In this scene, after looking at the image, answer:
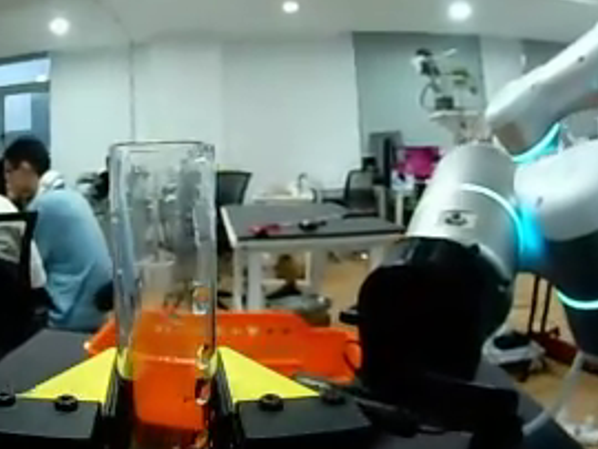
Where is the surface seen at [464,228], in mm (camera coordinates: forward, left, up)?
(318, -117, -5)

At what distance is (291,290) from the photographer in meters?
2.828

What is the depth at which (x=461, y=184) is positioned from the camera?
36.7cm

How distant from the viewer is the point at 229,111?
5.123m

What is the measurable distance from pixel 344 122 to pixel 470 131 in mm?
3078

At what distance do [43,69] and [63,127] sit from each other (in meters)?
0.784

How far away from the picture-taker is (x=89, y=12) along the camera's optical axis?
3766 mm

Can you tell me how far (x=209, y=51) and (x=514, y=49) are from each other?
13.111 ft

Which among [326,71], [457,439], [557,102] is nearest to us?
[457,439]

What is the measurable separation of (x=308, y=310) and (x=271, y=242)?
0.692 meters

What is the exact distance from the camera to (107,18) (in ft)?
13.183

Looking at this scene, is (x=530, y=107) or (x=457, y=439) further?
(x=530, y=107)

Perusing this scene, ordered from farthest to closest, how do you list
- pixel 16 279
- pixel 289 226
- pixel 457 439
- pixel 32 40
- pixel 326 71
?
pixel 326 71 > pixel 32 40 > pixel 289 226 > pixel 16 279 > pixel 457 439

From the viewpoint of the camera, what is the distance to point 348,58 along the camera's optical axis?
5278 millimetres

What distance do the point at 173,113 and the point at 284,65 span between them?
138.8 centimetres

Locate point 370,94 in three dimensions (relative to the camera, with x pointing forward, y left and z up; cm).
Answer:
(537.1, -89.3, 149.0)

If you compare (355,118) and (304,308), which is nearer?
(304,308)

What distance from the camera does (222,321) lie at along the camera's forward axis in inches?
22.74

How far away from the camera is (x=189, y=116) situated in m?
5.056

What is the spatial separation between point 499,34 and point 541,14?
0.960 metres

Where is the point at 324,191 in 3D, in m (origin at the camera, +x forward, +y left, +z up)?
(5.180, -0.284, 0.356)

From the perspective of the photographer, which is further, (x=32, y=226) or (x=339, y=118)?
(x=339, y=118)

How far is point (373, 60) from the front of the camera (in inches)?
209.99
